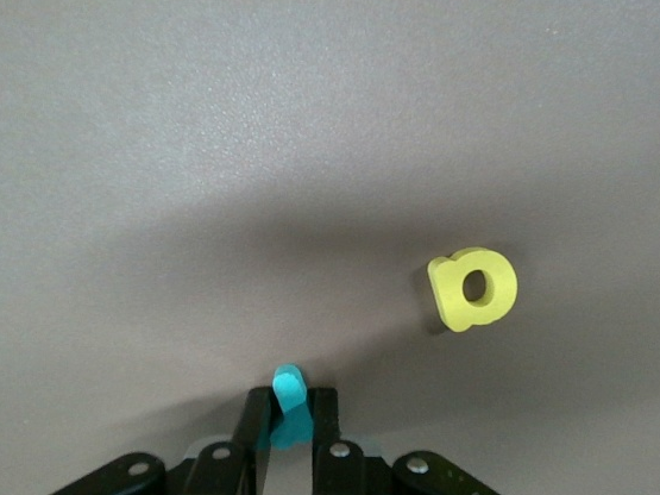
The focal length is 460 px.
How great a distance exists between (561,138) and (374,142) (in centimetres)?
6.1

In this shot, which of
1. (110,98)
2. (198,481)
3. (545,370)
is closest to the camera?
(198,481)

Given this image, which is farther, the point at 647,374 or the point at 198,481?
the point at 647,374

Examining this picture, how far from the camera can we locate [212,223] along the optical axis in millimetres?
147

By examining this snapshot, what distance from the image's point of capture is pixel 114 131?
5.55 inches

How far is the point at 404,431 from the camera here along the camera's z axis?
16.1cm

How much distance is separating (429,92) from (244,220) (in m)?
0.071

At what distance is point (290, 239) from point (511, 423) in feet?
0.331

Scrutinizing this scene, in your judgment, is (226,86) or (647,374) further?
(647,374)

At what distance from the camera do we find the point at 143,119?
0.462ft

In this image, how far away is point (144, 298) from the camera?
150mm

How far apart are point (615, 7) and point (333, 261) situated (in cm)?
11.8

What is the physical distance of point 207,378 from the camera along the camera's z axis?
15.5 centimetres

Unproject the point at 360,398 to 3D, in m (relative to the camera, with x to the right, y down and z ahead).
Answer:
(0.011, 0.052, 0.159)

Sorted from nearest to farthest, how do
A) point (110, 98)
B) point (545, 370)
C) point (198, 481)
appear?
point (198, 481)
point (110, 98)
point (545, 370)

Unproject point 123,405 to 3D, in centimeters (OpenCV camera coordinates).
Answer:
(-7.0, 5.4, 15.5)

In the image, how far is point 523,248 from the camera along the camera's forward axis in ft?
0.503

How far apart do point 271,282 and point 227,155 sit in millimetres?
43

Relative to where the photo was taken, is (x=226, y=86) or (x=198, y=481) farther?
(x=226, y=86)

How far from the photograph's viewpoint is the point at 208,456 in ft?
0.381

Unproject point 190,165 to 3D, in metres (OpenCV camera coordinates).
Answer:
(-0.044, -0.026, 0.144)

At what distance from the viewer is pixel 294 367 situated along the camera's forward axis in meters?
0.154

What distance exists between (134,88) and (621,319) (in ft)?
0.581
